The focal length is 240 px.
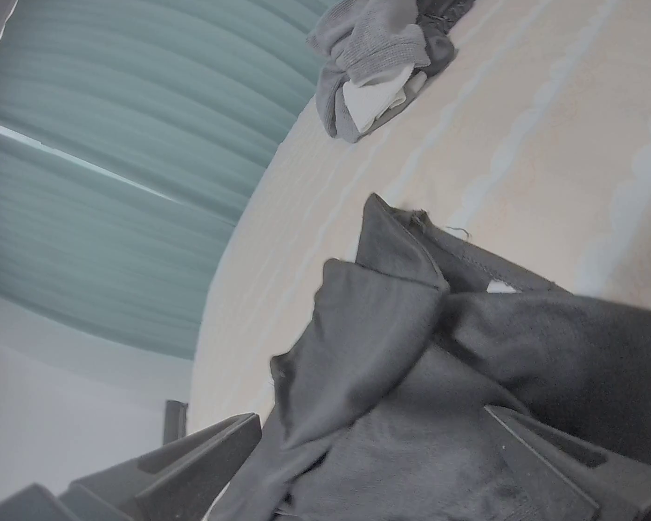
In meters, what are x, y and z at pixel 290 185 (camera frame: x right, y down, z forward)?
(-0.077, -0.161, 0.524)

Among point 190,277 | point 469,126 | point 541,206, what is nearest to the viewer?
point 541,206

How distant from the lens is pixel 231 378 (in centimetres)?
40.8

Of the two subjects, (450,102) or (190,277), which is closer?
(450,102)

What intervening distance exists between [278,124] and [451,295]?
152.3cm

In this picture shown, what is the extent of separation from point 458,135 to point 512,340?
151 millimetres

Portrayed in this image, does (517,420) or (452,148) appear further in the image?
(452,148)

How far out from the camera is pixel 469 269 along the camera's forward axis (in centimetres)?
10.9

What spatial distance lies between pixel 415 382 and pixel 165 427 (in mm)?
2540

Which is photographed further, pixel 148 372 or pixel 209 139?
pixel 148 372

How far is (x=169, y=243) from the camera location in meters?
1.603

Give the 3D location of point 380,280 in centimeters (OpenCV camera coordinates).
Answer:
(3.2, 1.1, 13.8)

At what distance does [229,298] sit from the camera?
668mm

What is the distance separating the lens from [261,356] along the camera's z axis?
0.311m

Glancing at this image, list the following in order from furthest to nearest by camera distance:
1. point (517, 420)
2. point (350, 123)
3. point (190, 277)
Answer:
point (190, 277) → point (350, 123) → point (517, 420)

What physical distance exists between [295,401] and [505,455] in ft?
0.543

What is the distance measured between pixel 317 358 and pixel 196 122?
155.8 centimetres

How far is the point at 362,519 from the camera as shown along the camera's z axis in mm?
84

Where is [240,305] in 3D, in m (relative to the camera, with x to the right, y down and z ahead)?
(-0.186, 0.093, 0.511)

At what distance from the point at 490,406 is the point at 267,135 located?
5.171 feet

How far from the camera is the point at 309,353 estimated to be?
0.626ft

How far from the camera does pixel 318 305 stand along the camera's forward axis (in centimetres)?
20.5

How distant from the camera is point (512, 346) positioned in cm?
7.0
